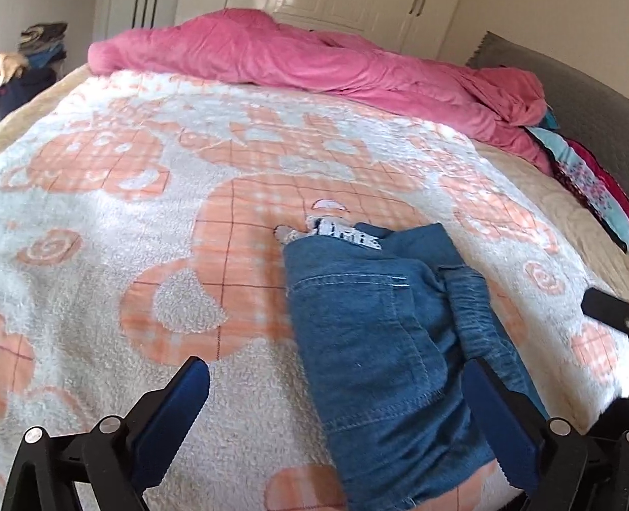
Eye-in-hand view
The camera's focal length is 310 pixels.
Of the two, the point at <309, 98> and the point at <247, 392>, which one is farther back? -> I'd go with the point at <309, 98>.
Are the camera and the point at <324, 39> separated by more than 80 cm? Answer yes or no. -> Yes
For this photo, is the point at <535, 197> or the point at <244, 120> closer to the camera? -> The point at <244, 120> is closer.
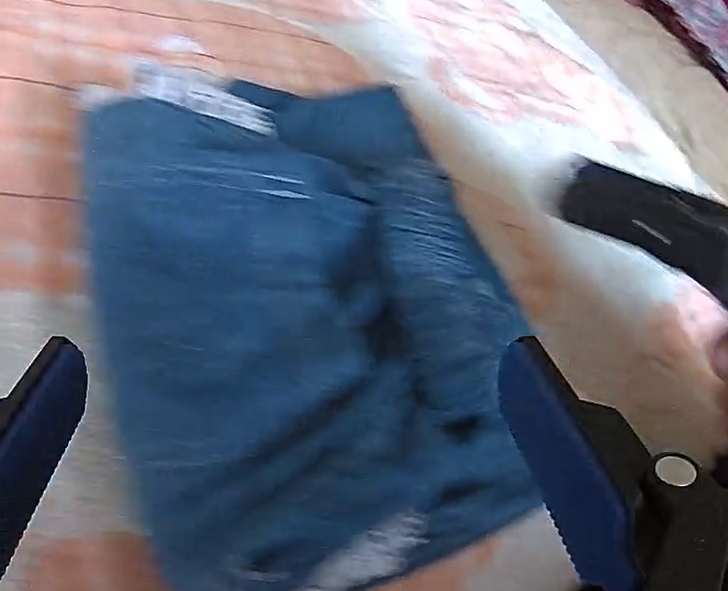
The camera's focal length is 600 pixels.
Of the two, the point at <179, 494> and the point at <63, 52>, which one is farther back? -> I'd go with the point at <63, 52>.
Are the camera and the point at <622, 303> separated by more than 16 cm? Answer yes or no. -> Yes
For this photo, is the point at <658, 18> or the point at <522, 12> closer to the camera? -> The point at <522, 12> is closer.
